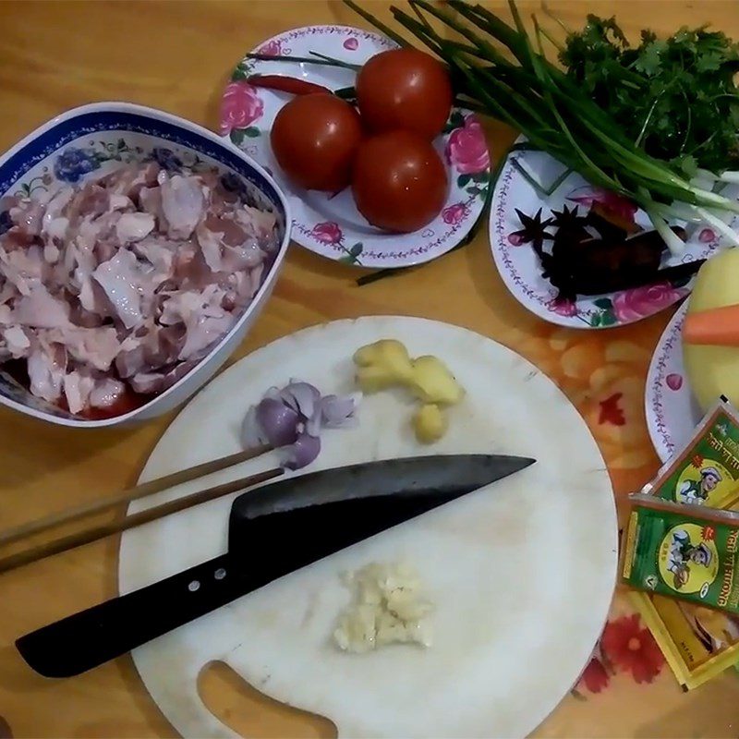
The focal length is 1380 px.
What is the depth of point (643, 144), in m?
0.845
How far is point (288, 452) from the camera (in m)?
0.826
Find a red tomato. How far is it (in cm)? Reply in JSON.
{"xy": [399, 181], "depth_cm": 82.6}
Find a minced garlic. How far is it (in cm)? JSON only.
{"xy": [383, 610], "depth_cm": 79.2}
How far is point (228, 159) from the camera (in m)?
0.822
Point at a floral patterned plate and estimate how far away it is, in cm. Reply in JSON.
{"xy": [341, 211], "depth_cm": 88.0}
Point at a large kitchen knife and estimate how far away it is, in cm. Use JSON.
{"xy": [263, 551], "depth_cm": 80.4}
